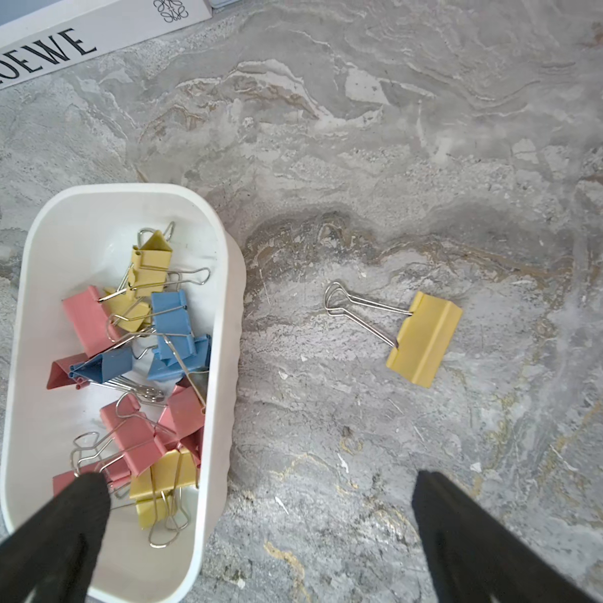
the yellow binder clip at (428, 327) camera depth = 0.208 m
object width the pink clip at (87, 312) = 0.030 m
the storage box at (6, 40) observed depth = 0.303 m
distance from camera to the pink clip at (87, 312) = 0.264 m
